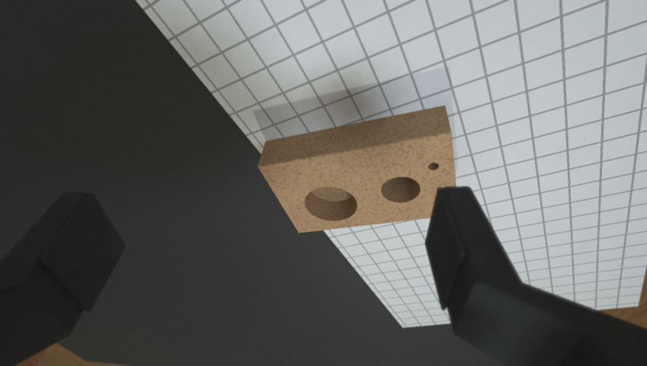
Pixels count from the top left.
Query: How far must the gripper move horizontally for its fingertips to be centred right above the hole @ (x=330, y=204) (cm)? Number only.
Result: 8.6
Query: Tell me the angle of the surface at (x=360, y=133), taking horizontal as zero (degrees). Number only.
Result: 90
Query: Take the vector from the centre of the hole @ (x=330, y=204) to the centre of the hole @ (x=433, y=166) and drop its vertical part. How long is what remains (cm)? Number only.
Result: 6.5
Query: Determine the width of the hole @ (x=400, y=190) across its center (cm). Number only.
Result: 2.2
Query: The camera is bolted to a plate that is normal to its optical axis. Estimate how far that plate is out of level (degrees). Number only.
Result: 47
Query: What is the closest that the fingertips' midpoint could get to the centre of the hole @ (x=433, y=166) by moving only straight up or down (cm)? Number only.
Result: 8.1
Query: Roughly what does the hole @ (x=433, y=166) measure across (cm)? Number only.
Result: 0.5
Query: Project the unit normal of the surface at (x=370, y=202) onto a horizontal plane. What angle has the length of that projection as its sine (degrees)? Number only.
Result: 0
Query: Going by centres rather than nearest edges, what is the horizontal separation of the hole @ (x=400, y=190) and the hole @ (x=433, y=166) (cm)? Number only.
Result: 2.4
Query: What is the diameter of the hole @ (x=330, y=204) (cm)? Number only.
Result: 3.2
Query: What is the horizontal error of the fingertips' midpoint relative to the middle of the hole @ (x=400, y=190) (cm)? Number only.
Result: 8.5
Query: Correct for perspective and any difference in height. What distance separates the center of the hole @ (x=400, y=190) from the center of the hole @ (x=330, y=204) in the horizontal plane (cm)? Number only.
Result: 4.3
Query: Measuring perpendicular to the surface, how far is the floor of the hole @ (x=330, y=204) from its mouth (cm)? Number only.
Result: 1.7
